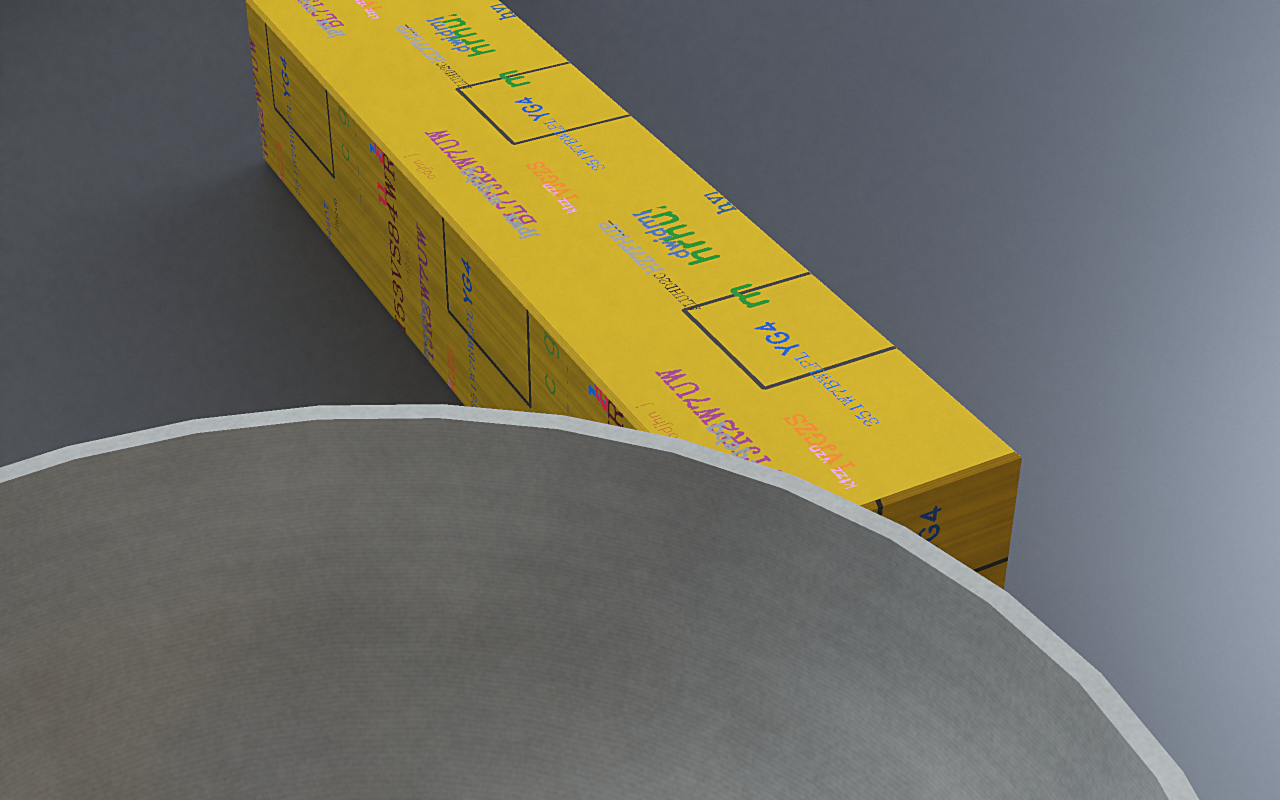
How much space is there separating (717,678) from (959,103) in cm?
23.2

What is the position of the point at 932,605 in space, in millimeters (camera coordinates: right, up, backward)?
(34, -24, -242)

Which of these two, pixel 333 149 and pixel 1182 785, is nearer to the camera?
pixel 1182 785

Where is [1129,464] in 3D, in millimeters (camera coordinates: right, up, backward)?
(83, -11, -355)

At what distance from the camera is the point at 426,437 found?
0.867ft

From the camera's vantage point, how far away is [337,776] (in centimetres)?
27.0

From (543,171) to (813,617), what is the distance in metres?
0.131

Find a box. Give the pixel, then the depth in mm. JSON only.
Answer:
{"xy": [597, 263], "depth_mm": 337}

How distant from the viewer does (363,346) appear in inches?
15.10

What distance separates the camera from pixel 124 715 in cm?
26.5

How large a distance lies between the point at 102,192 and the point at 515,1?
123mm

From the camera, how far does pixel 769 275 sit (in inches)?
13.15

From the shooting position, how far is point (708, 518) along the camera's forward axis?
0.259 metres

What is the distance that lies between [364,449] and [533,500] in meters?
0.022

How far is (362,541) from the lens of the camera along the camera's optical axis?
0.269 metres

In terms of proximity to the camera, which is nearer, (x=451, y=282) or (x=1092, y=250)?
(x=451, y=282)

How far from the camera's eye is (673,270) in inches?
13.20

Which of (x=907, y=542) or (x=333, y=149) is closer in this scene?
(x=907, y=542)
